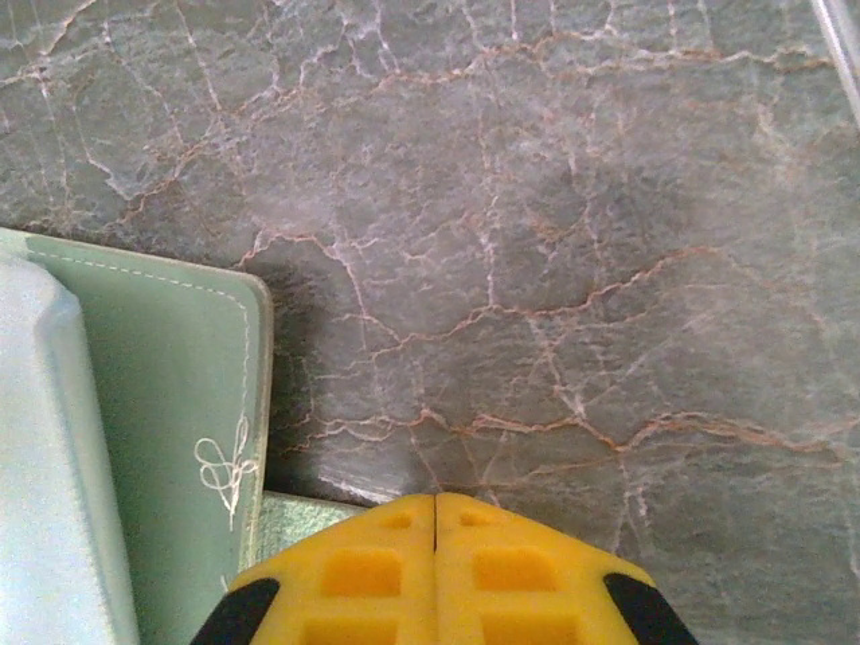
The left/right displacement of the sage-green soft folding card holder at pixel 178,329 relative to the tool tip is 5.6cm to the left.
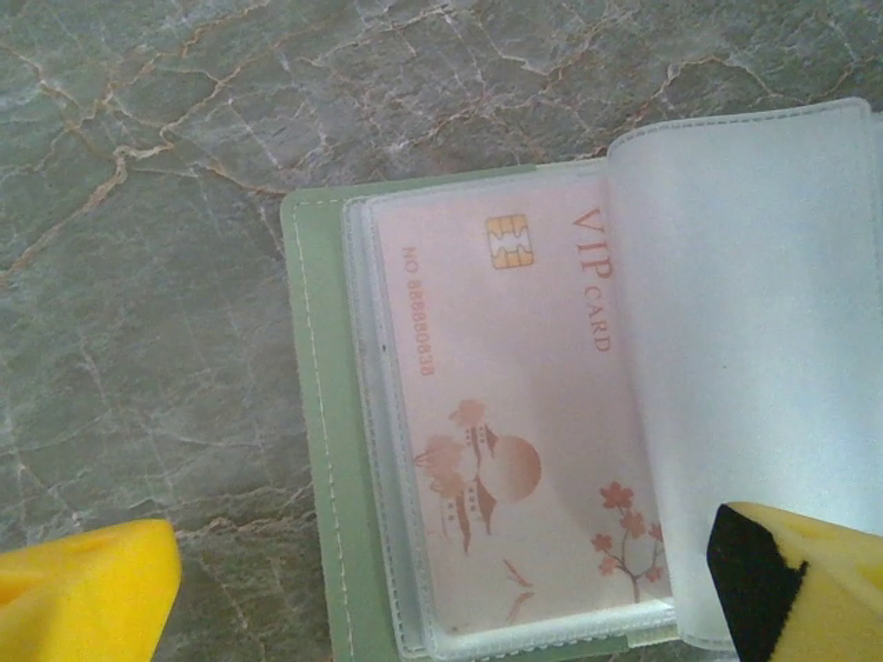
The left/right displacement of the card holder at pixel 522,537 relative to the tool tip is 1.6cm to the right.
